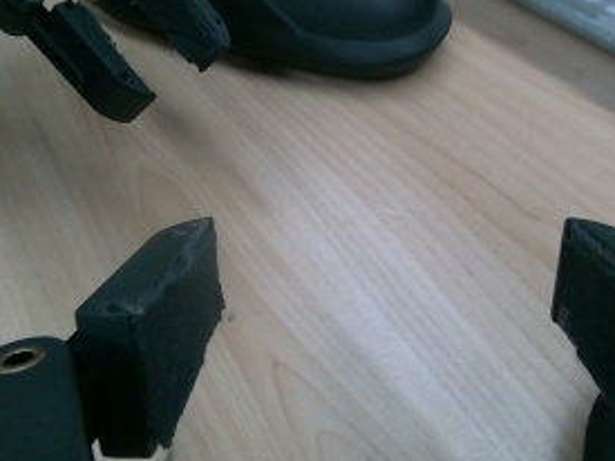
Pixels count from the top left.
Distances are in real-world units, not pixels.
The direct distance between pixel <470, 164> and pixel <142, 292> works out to 0.195 metres.
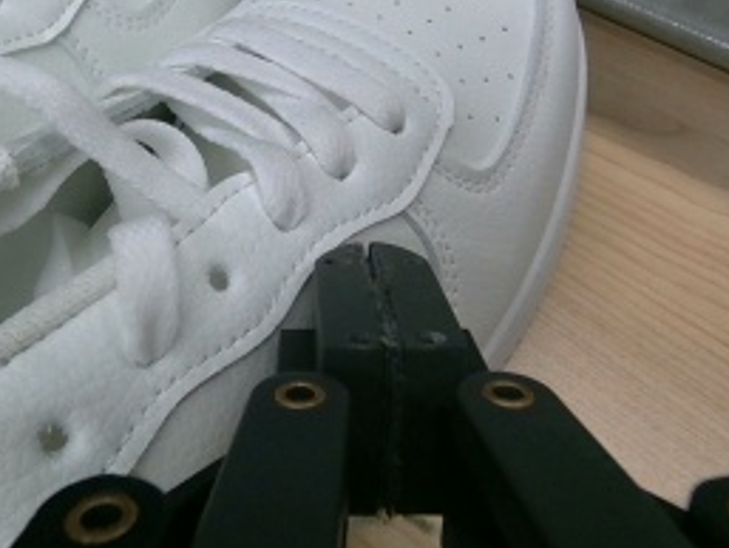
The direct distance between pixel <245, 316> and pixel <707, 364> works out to 0.130 metres.
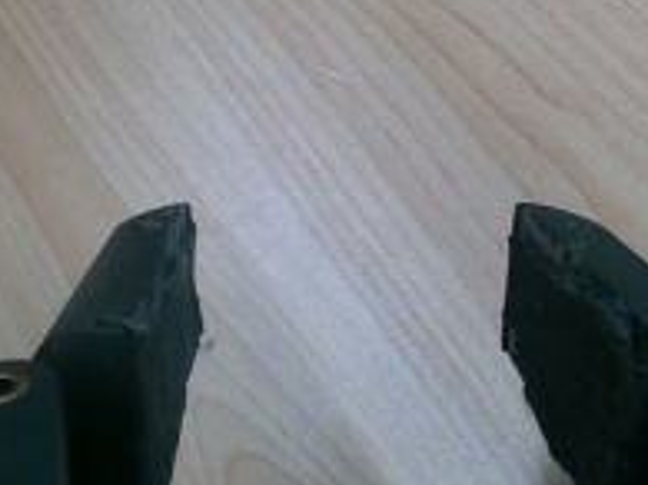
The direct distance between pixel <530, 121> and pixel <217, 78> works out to 0.089 metres.
